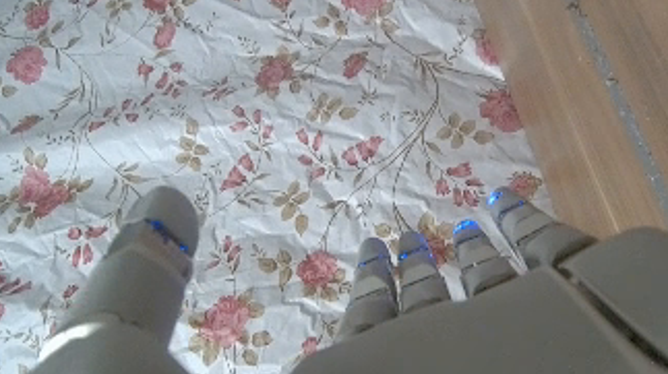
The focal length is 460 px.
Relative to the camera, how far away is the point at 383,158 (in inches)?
23.12

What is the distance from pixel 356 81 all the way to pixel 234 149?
187mm

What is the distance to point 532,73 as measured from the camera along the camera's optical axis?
0.451 m

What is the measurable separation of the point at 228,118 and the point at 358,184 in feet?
0.702

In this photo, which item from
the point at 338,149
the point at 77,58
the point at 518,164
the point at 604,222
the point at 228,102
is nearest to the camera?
the point at 604,222

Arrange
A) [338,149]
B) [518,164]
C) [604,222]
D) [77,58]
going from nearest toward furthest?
[604,222]
[518,164]
[338,149]
[77,58]

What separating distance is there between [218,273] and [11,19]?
588 millimetres

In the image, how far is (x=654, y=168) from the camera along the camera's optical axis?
261 mm

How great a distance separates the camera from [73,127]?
0.754 m

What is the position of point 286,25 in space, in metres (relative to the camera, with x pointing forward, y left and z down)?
(0.710, 0.064, -0.219)

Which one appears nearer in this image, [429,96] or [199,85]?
[429,96]

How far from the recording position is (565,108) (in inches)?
15.12

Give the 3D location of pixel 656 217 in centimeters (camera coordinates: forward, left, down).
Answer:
(27.7, -21.5, 1.9)

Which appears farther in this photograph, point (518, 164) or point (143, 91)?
point (143, 91)

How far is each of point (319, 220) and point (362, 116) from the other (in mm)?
138

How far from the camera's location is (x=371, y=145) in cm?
59.8

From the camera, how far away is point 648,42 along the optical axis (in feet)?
0.753

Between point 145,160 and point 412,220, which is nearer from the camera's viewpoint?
point 412,220

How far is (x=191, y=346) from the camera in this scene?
565 mm

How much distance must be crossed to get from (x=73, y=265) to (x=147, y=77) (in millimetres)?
269

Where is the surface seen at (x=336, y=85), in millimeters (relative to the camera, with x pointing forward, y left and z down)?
(646, -8, -128)

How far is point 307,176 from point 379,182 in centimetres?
9.8

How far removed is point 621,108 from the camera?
0.282 m
